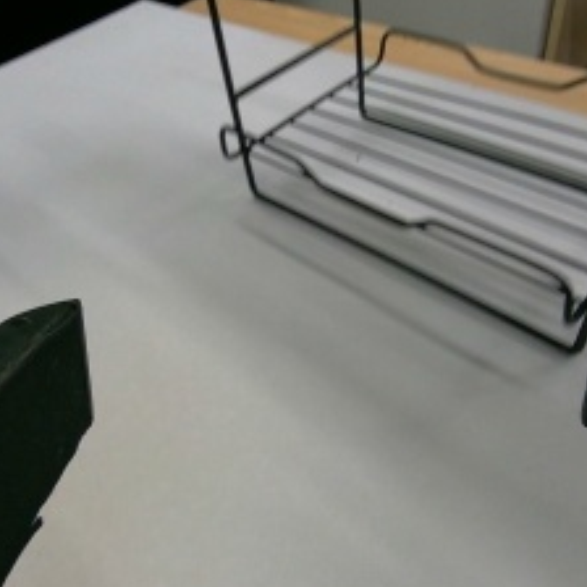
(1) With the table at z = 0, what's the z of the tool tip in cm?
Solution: approx. 12.0 centimeters
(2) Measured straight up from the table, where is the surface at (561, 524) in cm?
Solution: approx. 0.0 centimeters
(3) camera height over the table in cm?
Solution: approx. 20.5 centimeters
